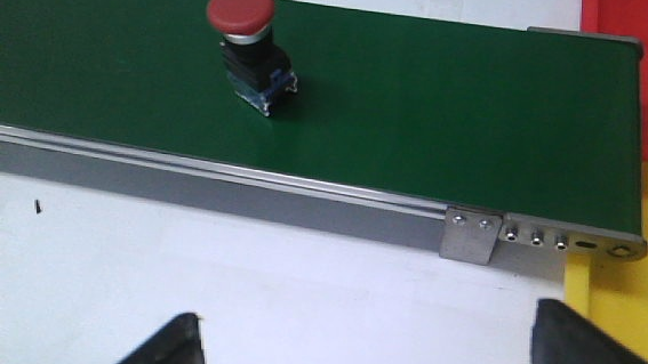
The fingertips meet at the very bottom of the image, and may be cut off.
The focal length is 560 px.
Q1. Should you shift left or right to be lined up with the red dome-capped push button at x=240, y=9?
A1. Left.

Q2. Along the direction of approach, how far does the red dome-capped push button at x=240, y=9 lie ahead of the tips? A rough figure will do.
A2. Around 23 cm.

